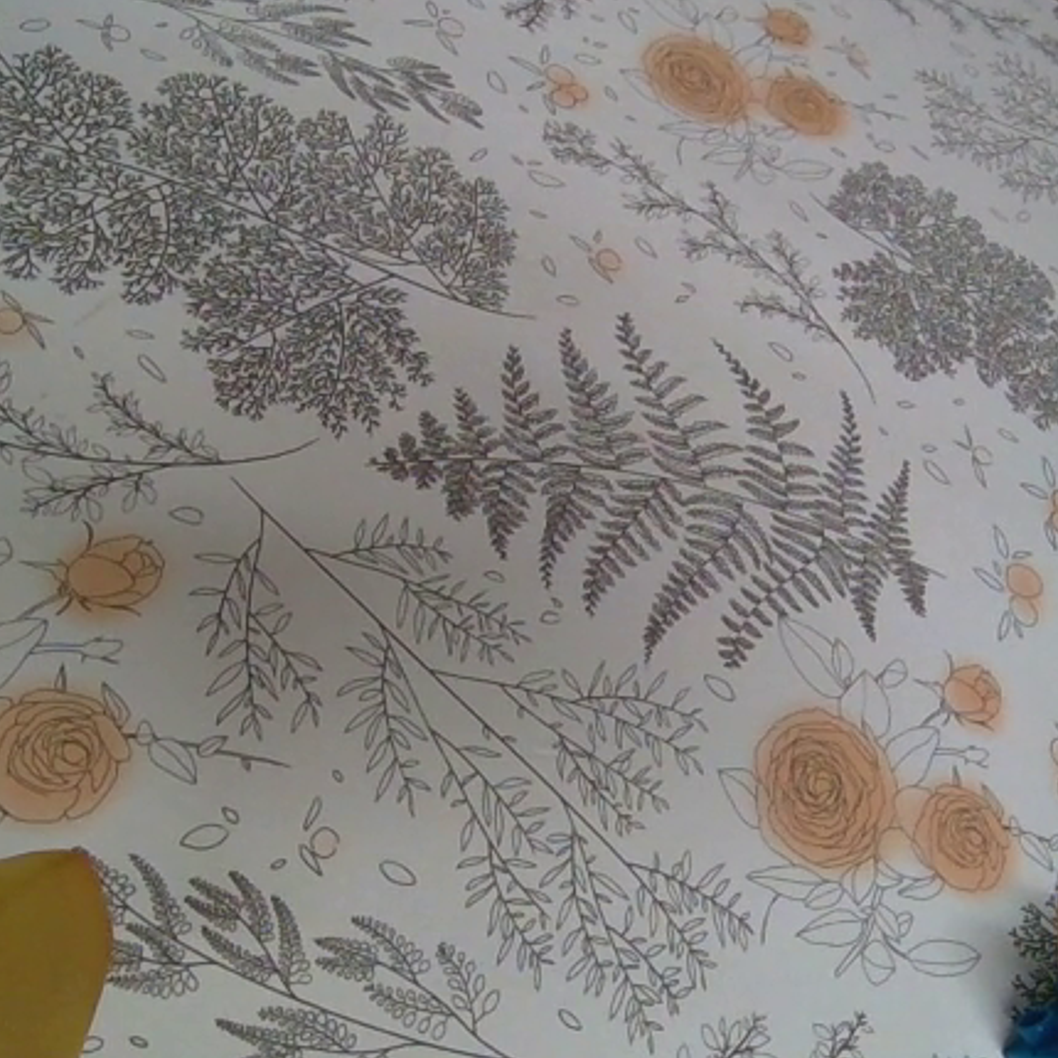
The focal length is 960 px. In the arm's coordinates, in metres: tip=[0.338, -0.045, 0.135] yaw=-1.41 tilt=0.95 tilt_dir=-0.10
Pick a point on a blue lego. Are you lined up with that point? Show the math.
Blue lego: pixel (1051, 1054)
Spot straight below the gripper: (390, 951)
Error right in the picture ≈ 0.147 m
Error up in the picture ≈ -0.023 m
Picture right, in the arm's axes = (cos(yaw), sin(yaw)) = (cos(-1.41), sin(-1.41)) = (0.160, -0.987)
Picture up, in the arm's axes = (-sin(yaw), cos(yaw)) = (0.987, 0.160)
Move = error right · picture right + error up · picture up = 0.147 · (0.160, -0.987) + (-0.023) · (0.987, 0.160) = (0.001, -0.149) m
New position = tip + move = (0.338, -0.045) + (0.001, -0.149) = (0.339, -0.194) m
Distance to move = √(0.001² + (-0.149)²) = 0.149 m
Lined up (within 0.02 m)? 0.149 ≥ 0.02, so no
